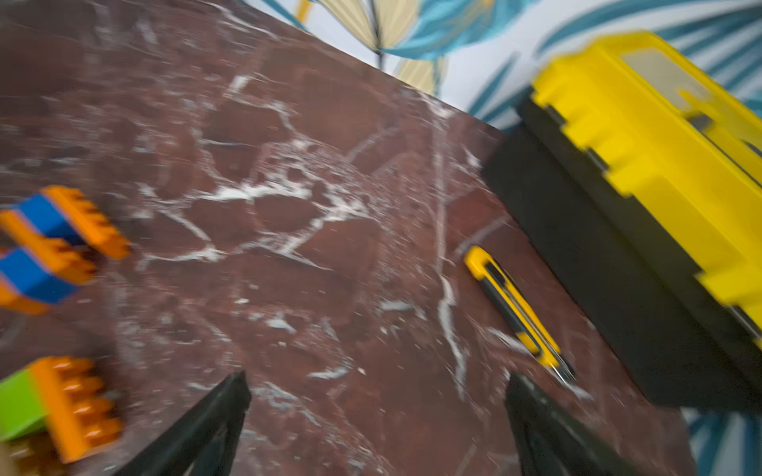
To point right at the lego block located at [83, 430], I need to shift 0.183 meters to the left and 0.090 meters down.
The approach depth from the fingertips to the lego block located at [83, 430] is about 0.034 meters.
